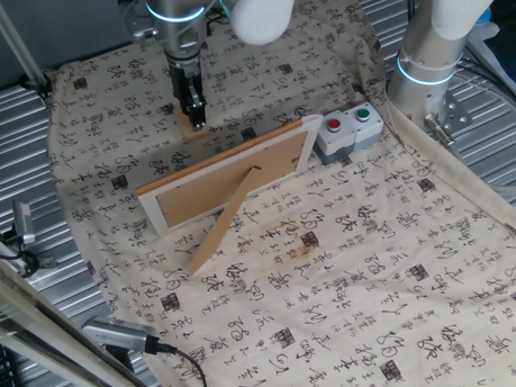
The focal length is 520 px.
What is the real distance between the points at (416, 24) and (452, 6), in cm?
10.7
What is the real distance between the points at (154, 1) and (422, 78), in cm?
54.4
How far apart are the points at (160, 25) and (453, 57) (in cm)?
56.4
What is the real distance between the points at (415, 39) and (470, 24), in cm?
10.6
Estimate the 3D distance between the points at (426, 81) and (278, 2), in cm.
42.0
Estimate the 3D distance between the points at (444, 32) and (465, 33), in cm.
5.0
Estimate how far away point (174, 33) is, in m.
0.91
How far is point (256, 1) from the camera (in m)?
0.78
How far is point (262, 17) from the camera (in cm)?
79.9
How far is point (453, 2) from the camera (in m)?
0.89
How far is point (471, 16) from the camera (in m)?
0.93
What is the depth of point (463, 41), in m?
1.00
